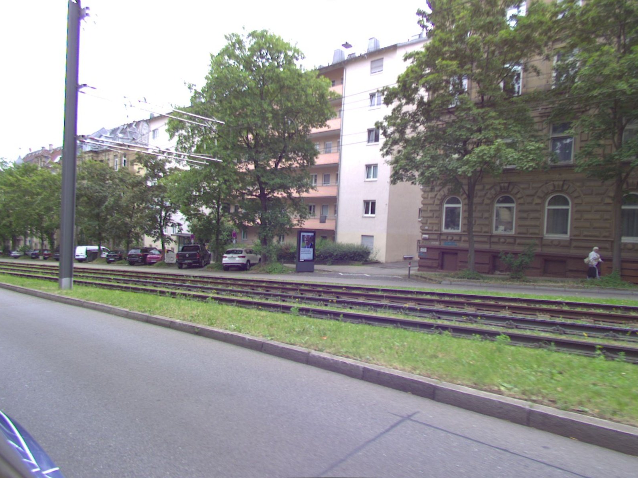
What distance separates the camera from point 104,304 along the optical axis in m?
9.64

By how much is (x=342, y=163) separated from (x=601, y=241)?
1956 centimetres

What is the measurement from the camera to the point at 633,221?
58.6 ft

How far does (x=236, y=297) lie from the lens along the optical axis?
470 inches

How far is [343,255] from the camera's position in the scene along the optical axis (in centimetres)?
2940

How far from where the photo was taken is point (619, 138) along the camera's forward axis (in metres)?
15.1

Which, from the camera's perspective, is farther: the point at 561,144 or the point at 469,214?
the point at 469,214

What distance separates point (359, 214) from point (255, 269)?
9983mm

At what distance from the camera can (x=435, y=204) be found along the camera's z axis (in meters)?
24.1

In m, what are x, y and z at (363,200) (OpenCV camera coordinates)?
(3.58, -3.00, 31.44)

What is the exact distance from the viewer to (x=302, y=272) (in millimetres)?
25092

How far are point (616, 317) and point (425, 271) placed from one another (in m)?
17.0

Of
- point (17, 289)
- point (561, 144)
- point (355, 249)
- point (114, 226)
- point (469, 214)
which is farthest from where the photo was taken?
point (114, 226)

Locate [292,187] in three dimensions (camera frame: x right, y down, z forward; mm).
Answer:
(-1634, -3174, 25052)

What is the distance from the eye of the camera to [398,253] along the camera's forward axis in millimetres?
31307

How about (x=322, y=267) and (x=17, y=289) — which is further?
(x=322, y=267)

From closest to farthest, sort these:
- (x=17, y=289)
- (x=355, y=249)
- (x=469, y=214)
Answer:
(x=17, y=289) < (x=469, y=214) < (x=355, y=249)

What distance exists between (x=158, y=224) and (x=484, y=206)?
26848 millimetres

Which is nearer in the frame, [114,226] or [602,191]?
[602,191]

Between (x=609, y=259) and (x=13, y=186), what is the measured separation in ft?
204

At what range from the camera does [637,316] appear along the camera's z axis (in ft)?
25.9

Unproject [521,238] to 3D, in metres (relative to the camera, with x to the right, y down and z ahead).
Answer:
(10.82, -0.01, 20.80)

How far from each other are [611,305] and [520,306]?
301 cm
